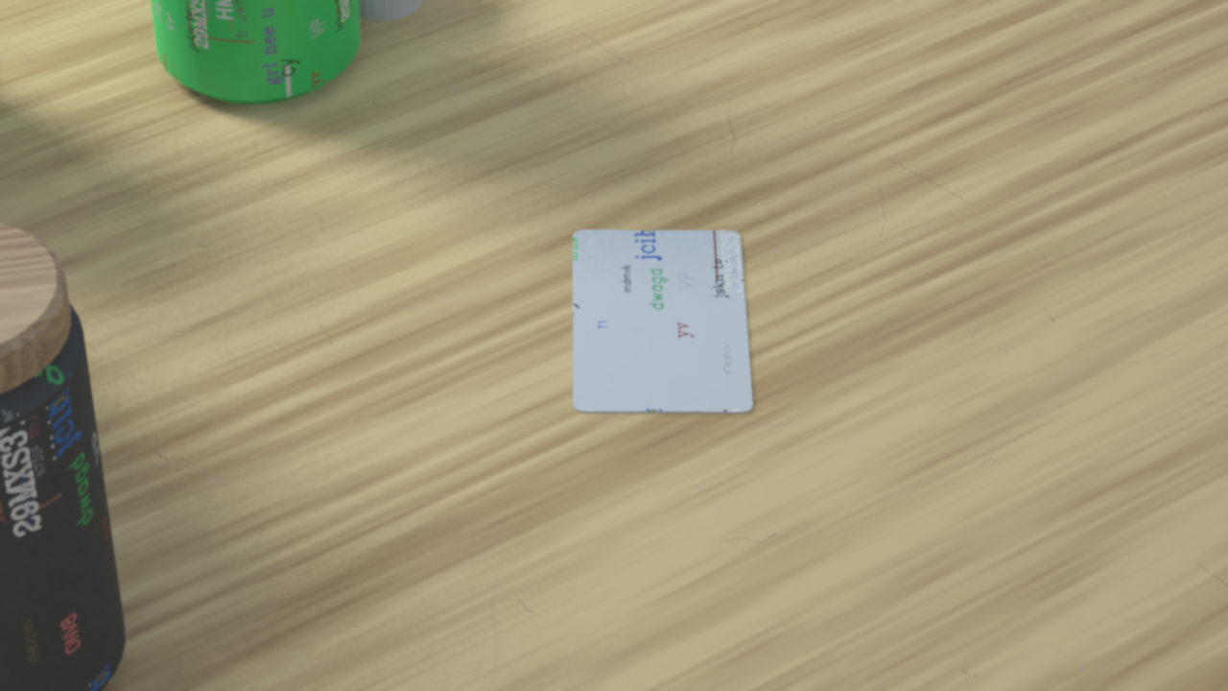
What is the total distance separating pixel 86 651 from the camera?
0.753m

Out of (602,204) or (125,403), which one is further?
(602,204)

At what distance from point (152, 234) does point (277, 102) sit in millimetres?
79

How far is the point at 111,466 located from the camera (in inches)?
33.07

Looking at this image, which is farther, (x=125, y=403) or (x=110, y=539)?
(x=125, y=403)

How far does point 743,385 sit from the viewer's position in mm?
870

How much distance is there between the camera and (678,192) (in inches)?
37.06

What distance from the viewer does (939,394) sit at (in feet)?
2.853

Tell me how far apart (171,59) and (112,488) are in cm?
19.4

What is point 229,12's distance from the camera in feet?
3.090

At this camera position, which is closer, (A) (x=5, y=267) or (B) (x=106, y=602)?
(A) (x=5, y=267)

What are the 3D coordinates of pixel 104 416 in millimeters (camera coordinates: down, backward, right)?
(21, -856, -152)

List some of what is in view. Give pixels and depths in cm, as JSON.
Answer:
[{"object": "card", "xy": [659, 322], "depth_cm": 89.1}]

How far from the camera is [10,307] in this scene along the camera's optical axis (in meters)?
0.688

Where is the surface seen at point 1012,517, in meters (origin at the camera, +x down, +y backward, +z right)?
(0.050, -0.830, 0.115)

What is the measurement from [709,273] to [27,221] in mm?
221

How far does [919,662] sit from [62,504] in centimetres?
23.7

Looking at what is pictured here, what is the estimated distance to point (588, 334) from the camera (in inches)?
34.89
